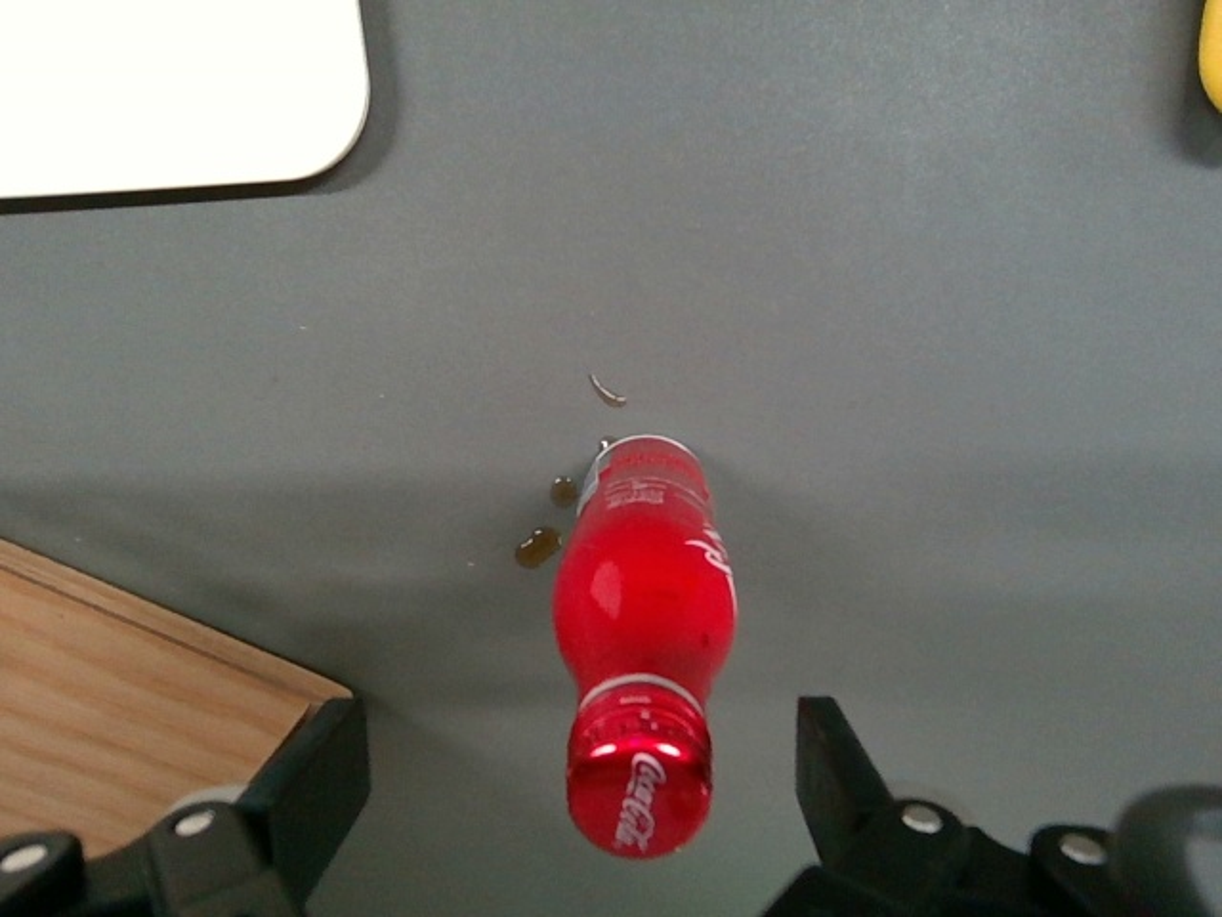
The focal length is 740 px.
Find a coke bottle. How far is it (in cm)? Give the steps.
Location: (644, 610)
Endpoints: (558, 647), (732, 647)
Apparent span = 732 − 558 = 174 px
True span ≈ 4.4 cm
Distance from the camera = focal length × true span / apparent span = 740 × 4.4 / 174 = 18.7 cm
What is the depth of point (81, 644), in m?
0.283
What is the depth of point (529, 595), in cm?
32.2
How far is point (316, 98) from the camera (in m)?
0.266
